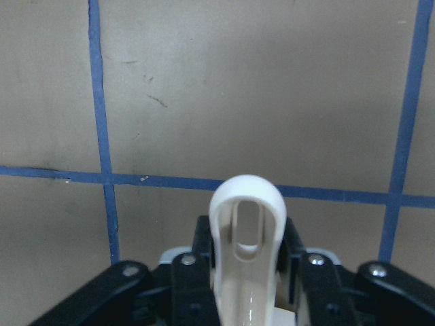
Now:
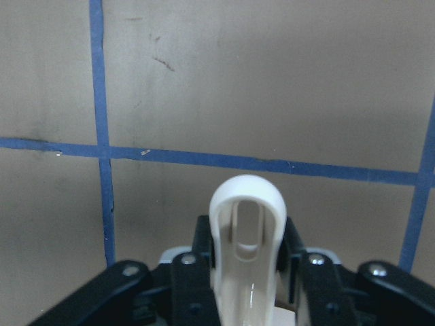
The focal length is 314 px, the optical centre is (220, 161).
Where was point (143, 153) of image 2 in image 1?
[142, 179]
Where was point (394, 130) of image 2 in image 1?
[365, 156]
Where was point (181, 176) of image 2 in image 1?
[176, 199]
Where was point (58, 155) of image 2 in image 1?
[66, 182]
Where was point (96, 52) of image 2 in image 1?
[97, 91]
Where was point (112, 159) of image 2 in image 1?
[115, 184]
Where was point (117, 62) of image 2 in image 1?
[116, 100]
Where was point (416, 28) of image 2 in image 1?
[380, 65]
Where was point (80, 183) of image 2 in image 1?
[87, 206]
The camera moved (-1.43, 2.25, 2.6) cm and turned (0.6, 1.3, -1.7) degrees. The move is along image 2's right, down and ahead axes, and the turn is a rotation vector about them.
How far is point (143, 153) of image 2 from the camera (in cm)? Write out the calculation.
In image 1: (142, 179)
Lens distortion: small
Corrected for the turn = (142, 179) rotated by (-0.6, -1.3, 1.7) degrees = (134, 180)
Parallax in y = 180 - 153 = 27 px
Pixels from centre = 180 - 161 = 19 px
Depth = (focal length * move down - pixels from centre * move ahead) / parallax = (314 * 2.25 - 19 * 2.6) / 27 = (706.5 - 49.4) / 27 = 657.1 / 27 = 24.3 cm
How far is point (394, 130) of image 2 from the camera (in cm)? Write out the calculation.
In image 1: (365, 156)
Lens distortion: small
Corrected for the turn = (365, 156) rotated by (-0.6, -1.3, 1.7) degrees = (356, 163)
Parallax in x = 356 - 394 = -38 px
Pixels from centre = 356 - 220 = 136 px
Depth = (focal length * move right - pixels from centre * move ahead) / parallax = (314 * (-1.43) - 136 * 2.6) / (-38) = (-449.02 - 353.6) / (-38) = -802.62 / (-38) = 21.1 cm
